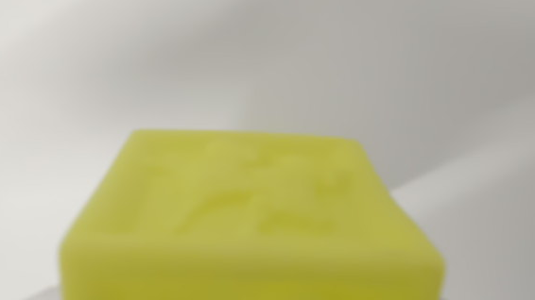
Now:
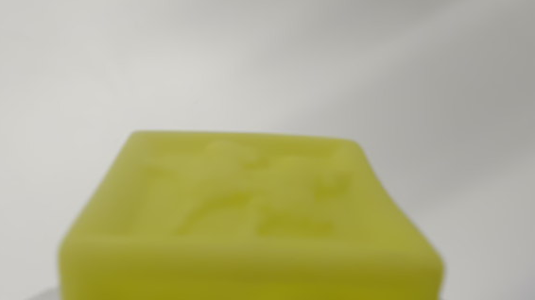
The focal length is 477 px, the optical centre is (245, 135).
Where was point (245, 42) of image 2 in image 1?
[236, 110]
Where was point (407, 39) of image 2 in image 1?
out of view
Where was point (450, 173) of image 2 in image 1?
out of view
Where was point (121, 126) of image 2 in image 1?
out of view
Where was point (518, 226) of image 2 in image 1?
out of view
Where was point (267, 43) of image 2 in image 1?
[283, 112]
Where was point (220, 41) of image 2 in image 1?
[182, 108]
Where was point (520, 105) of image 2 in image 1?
out of view
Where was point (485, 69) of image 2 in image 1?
out of view
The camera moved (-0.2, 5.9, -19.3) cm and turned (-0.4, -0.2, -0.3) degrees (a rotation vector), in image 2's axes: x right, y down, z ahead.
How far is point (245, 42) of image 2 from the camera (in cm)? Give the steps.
Match in image 1: (236, 110)
Lens distortion: small
Corrected for the turn = (236, 110) rotated by (0.4, 0.2, 0.3) degrees = (238, 107)
Disparity in y = 107 − 42 = 65 px
Pixels from centre = 107 − 135 = -28 px
Depth = (focal length × move down − pixels from centre × move ahead) / disparity = (477 × 5.9 − (-28) × (-19.3)) / 65 = (2814.3 − 540.4) / 65 = 2273.9 / 65 = 35.0 cm
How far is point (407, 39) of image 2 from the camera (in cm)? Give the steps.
Match in image 1: out of view, so can't triangulate
Estimated depth ≈ 35.3 cm
